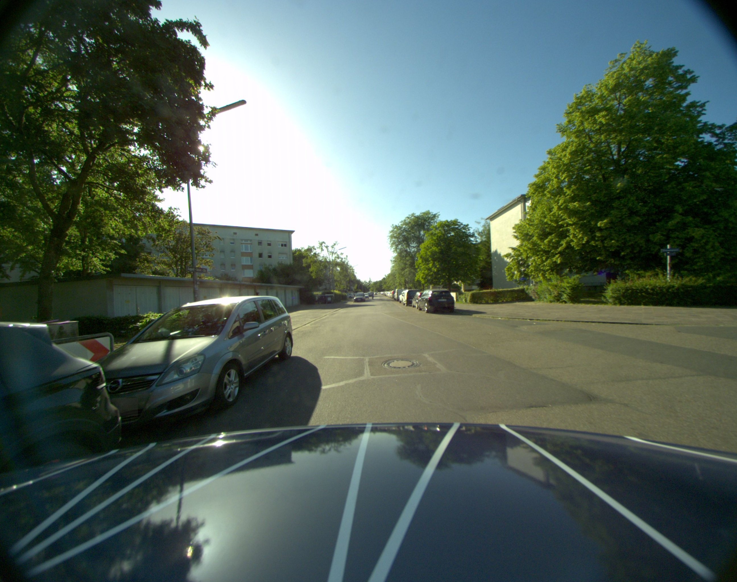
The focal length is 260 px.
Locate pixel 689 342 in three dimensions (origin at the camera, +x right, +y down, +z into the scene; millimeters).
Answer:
(8211, 1231, 6640)

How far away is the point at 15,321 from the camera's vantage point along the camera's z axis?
37.9 feet

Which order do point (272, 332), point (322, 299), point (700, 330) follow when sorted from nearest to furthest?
point (272, 332) < point (700, 330) < point (322, 299)

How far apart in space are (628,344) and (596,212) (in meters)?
15.1

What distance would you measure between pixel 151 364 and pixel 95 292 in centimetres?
1237

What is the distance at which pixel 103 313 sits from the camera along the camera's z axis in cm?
1139

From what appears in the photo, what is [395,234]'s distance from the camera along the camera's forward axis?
214 ft

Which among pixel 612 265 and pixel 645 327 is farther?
pixel 612 265

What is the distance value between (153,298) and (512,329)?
17.6 metres

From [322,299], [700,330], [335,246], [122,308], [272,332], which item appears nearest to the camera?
[272,332]

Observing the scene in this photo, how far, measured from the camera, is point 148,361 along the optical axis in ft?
11.3

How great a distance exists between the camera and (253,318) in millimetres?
5016

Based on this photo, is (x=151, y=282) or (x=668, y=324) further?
(x=151, y=282)

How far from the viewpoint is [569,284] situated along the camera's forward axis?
56.0ft

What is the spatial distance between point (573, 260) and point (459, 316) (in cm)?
1033

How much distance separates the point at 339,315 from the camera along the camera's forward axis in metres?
19.7

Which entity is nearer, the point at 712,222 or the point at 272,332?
the point at 272,332

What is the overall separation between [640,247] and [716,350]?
14039mm

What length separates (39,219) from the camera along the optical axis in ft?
26.8

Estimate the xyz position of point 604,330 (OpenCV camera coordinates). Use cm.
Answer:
(773, 123, 855)

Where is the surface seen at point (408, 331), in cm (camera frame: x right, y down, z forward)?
(148, 146, 1006)

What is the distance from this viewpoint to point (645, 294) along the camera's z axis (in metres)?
13.9

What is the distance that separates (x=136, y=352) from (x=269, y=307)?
101 inches
